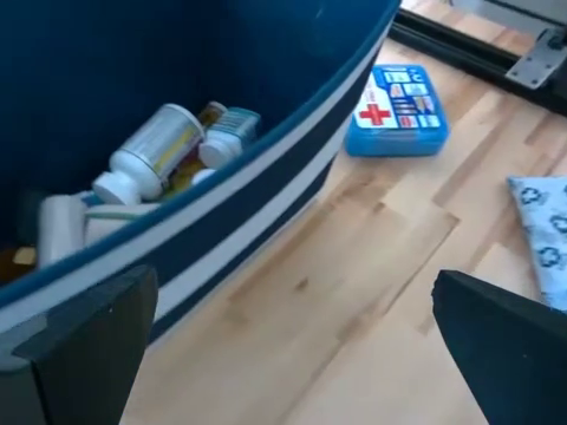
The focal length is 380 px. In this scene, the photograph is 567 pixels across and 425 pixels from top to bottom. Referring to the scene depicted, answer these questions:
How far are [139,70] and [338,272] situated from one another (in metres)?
0.325

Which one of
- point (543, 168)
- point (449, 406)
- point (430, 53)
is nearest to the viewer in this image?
point (449, 406)

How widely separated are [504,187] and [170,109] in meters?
0.432

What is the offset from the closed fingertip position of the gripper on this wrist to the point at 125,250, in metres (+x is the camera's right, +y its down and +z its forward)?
(-0.075, -0.003, 0.059)

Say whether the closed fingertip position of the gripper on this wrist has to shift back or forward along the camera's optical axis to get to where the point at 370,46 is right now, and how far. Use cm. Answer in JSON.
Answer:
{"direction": "forward", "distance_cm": 13.8}

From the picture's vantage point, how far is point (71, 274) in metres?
0.150

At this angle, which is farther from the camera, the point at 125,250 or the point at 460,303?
the point at 125,250

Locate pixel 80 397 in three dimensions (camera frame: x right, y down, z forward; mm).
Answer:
(-37, 34, 67)

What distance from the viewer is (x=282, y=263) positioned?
435 millimetres

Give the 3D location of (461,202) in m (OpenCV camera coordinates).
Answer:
(0.223, -0.013, 0.494)

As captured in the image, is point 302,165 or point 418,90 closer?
point 302,165

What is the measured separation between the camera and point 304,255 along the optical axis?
1.449 feet

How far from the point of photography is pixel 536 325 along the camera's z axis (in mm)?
74

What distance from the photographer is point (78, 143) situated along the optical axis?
1.372ft

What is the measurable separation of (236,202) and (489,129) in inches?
19.28

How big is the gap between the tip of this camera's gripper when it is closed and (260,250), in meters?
0.333

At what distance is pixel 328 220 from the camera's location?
0.470 metres

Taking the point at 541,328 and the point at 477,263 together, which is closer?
the point at 541,328

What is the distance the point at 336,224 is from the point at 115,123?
29.1 centimetres

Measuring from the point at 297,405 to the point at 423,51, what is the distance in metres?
0.611

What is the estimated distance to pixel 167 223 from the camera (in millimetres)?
178

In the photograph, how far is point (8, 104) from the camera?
34.4 centimetres

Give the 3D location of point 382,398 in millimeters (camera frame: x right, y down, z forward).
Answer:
(91, 173, 359)

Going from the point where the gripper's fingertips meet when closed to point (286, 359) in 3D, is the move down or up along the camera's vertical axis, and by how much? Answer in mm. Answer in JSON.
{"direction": "down", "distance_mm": 124}

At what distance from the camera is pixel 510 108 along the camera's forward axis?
0.604 m

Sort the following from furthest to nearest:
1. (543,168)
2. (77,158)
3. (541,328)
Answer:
(543,168) > (77,158) > (541,328)
